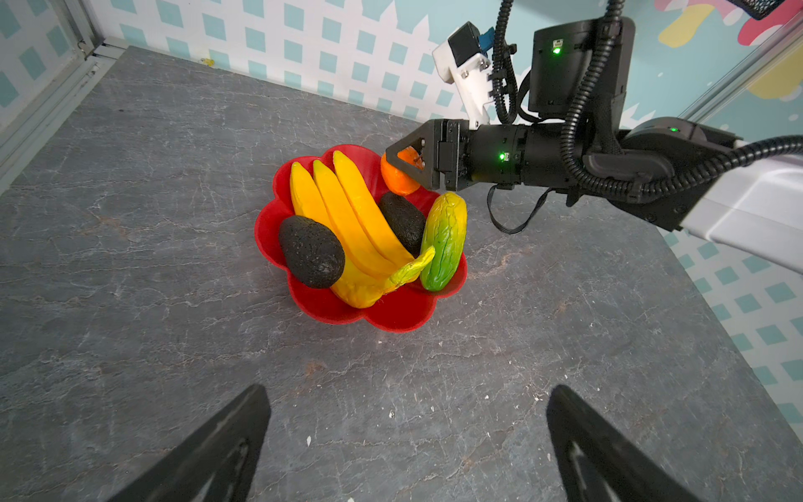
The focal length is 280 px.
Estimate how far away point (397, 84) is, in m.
0.564
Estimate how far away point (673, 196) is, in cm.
19.6
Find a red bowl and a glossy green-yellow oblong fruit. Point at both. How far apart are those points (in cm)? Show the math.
Red bowl: at (402, 309), depth ≈ 31.2 cm
Glossy green-yellow oblong fruit: at (447, 220), depth ≈ 33.5 cm
Gap across the image ≈ 10.7 cm
Depth gap = 33.5 − 31.2 = 2.3 cm
Total distance = √(gap across the image² + depth gap²) = √(10.7² + 2.3²) = 10.9 cm
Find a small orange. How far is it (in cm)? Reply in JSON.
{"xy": [400, 185], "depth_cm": 37.0}
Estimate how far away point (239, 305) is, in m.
0.293
